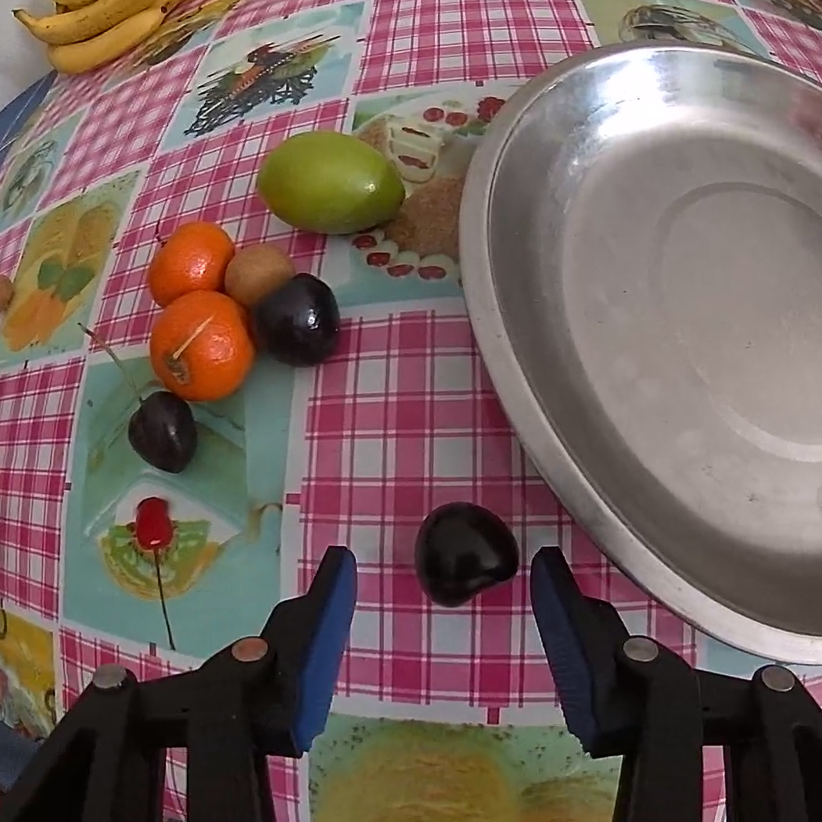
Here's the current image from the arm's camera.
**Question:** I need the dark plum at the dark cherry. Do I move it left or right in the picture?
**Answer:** left

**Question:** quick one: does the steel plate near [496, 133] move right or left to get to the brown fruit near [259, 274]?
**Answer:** left

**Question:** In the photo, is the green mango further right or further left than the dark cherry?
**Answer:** right

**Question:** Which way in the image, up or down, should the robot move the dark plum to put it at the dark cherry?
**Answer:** up

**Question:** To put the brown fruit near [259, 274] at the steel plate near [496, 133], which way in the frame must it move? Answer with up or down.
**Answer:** up

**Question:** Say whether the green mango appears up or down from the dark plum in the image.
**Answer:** up

